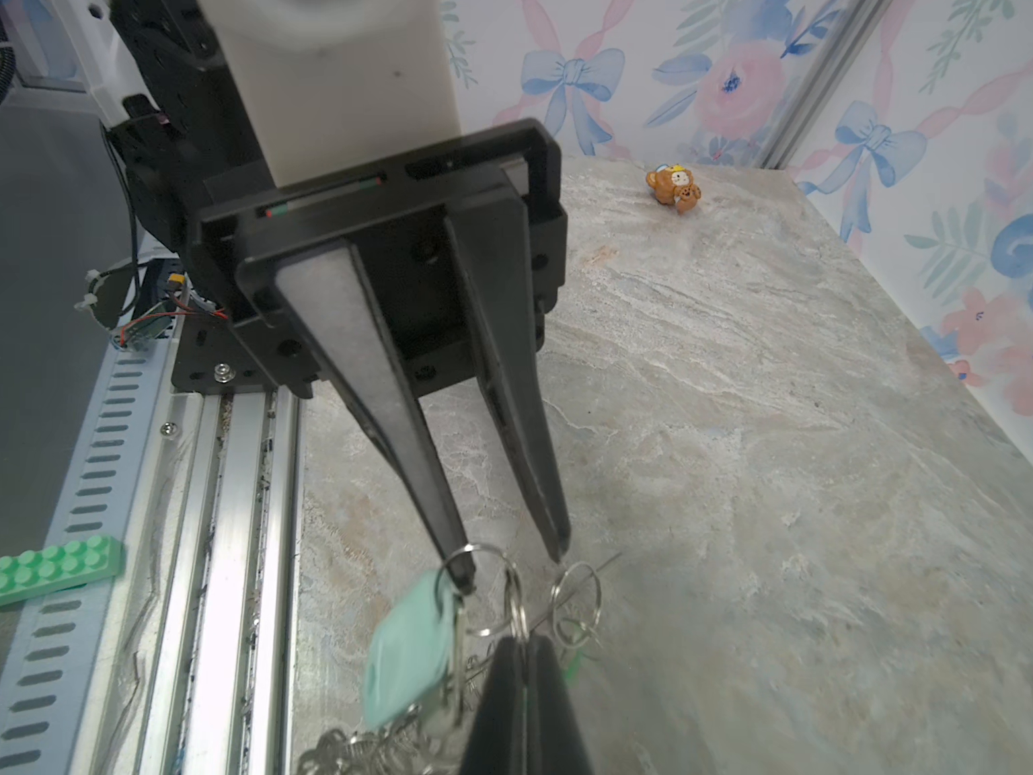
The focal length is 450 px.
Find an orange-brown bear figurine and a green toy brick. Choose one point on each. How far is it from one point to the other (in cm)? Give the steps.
Orange-brown bear figurine: pixel (672, 183), depth: about 58.7 cm
Green toy brick: pixel (26, 576), depth: about 24.4 cm
Offset in the image plane: about 57.9 cm
Depth offset = 58.7 - 24.4 = 34.3 cm
Total distance = sqrt(offset in the image plane^2 + depth offset^2) = sqrt(57.9^2 + 34.3^2) = 67.3 cm
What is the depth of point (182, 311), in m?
0.369
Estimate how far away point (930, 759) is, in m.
0.305
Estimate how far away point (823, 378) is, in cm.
49.5
